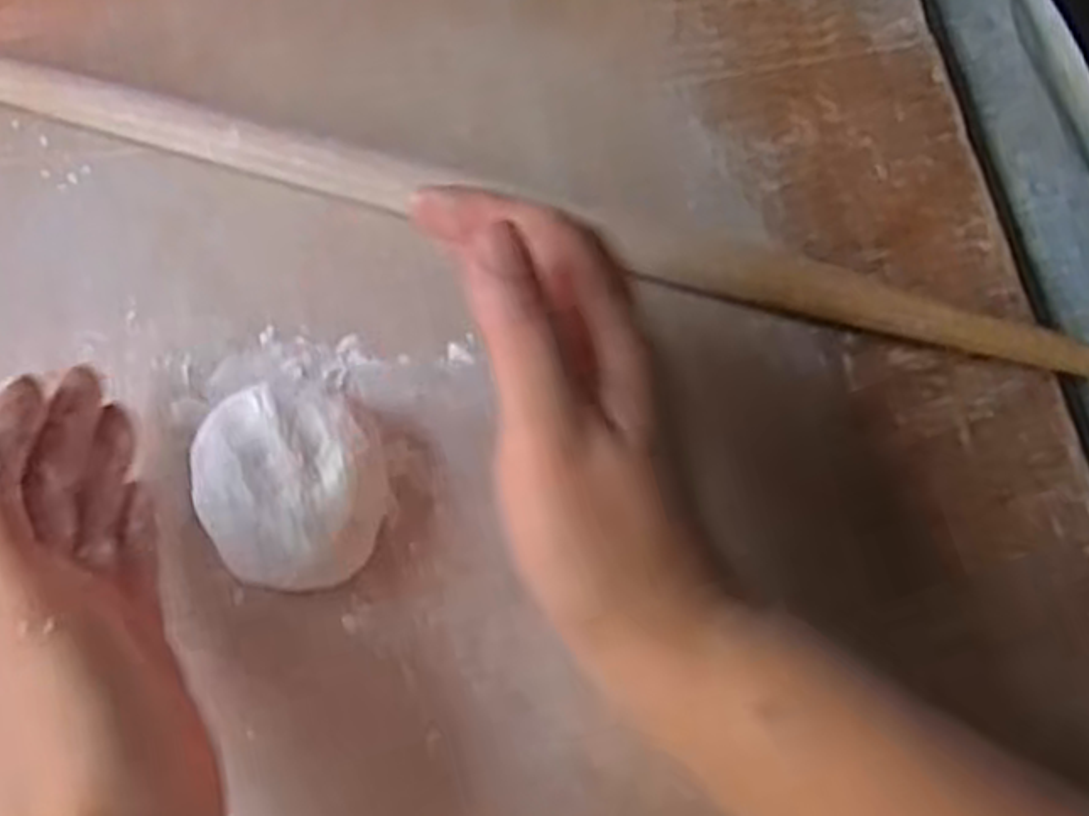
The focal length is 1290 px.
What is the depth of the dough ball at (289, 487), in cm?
39.5
